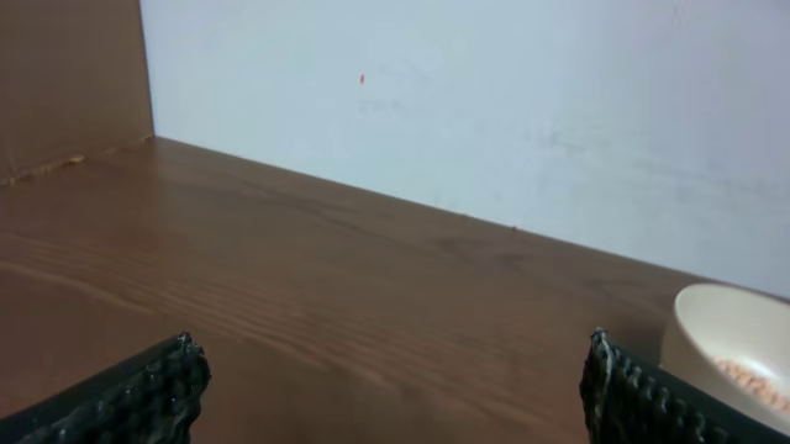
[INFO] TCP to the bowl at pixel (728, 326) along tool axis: 8 in.
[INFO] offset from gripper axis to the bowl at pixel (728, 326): Right by 12 in, down by 7 in.
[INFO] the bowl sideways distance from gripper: Right by 12 in.
